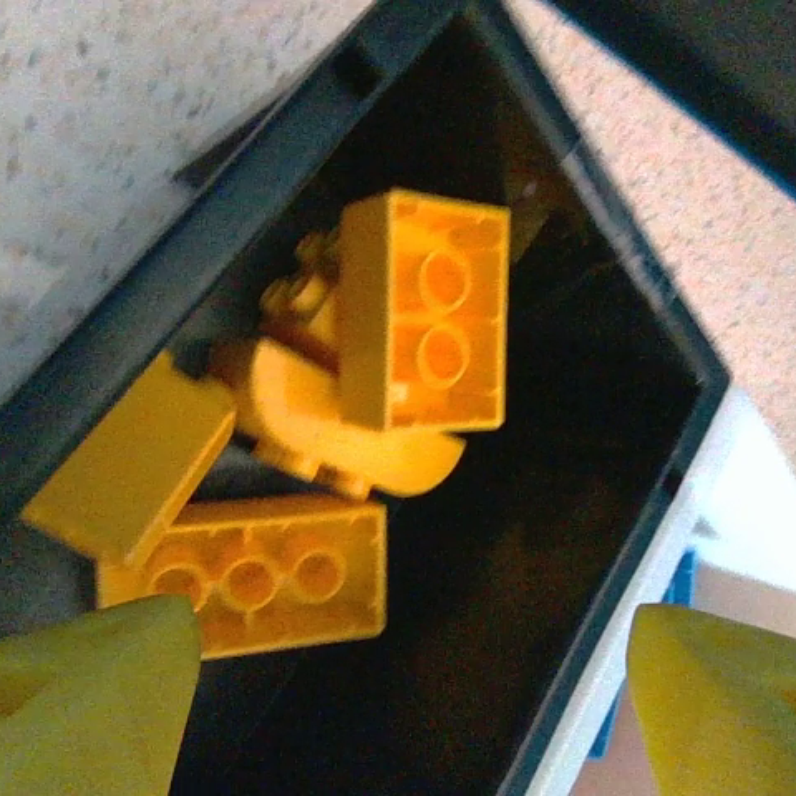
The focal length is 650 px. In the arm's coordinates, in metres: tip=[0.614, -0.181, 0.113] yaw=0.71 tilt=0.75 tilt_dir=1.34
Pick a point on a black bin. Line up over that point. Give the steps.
Black bin: at (586, 548)
Where the gripper would land: (234, 532)
Offset right in the image ≈ 0.068 m
Offset up in the image ≈ -0.004 m
Image right, in the arm's axes = (cos(yaw), sin(yaw)) = (cos(0.71), sin(0.71)) = (0.758, 0.652)
Image up, in the arm's axes = (-sin(yaw), cos(yaw)) = (-0.652, 0.758)
Move = offset right · image right + offset up · image up = 0.068 · (0.758, 0.652) + (-0.004) · (-0.652, 0.758) = (0.054, 0.041) m
New position = tip + move = (0.614, -0.181) + (0.054, 0.041) = (0.668, -0.140) m
Distance to move = √(0.054² + 0.041²) = 0.068 m
Lined up to begin with (within 0.02 m)? 0.068 ≥ 0.02, so no
